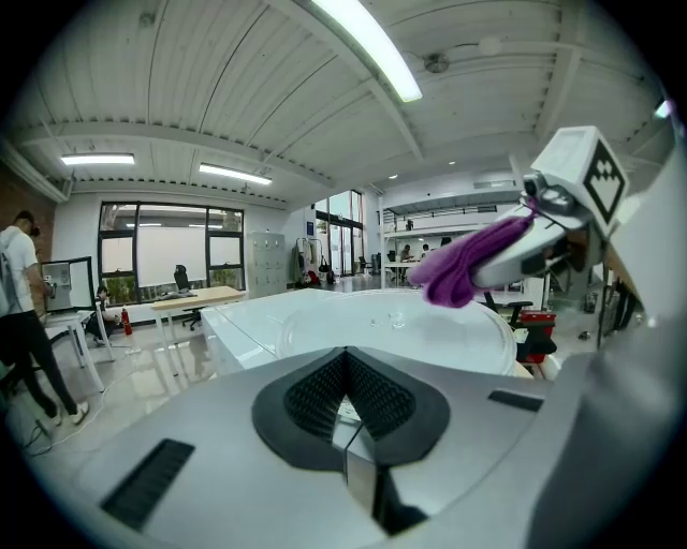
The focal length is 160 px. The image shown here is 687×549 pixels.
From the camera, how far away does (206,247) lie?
3.234 meters

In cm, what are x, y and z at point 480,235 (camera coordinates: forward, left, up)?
(12.7, -13.1, 3.4)

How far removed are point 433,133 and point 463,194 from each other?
3.534ft

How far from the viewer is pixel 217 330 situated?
0.571 feet

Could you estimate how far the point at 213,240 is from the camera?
10.997 feet

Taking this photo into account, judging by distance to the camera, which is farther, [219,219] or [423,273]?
[219,219]

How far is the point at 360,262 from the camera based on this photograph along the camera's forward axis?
577.8 cm

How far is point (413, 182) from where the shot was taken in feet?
17.257

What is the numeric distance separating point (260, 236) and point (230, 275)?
137.4cm

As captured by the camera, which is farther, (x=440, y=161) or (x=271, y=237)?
(x=271, y=237)

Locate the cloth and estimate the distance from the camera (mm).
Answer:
(459, 265), 136 mm

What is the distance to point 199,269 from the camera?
3.115 meters

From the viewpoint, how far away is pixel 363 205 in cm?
532.5

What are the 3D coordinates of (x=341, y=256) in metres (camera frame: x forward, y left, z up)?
(5.611, 0.081, 0.469)

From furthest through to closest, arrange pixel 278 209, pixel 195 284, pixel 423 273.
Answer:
pixel 278 209 → pixel 195 284 → pixel 423 273

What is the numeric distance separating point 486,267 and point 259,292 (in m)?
4.153

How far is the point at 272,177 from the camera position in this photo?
3016 millimetres

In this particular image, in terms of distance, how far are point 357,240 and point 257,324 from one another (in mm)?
5723

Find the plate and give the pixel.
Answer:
[397,328]
